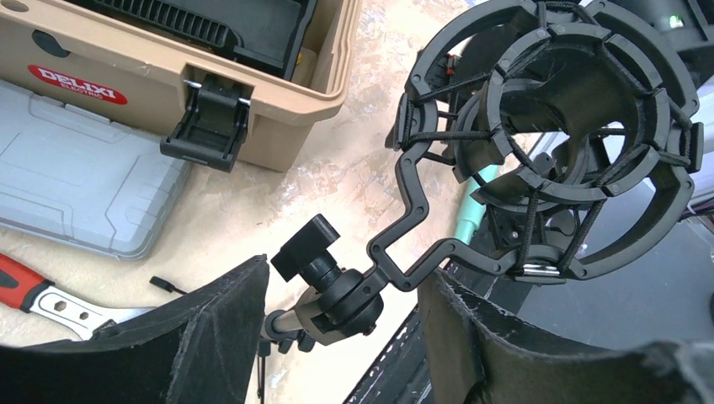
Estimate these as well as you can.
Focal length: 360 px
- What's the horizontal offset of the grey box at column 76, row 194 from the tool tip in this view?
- My estimate is 0.244 m left.
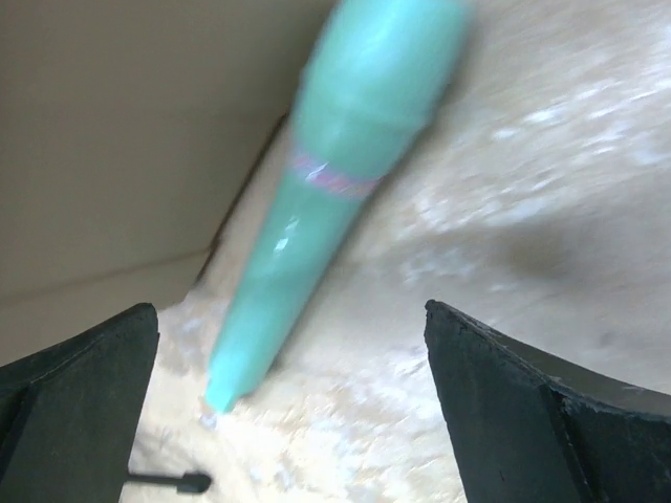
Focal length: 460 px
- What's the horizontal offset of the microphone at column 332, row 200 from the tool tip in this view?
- My estimate is 0.017 m right.
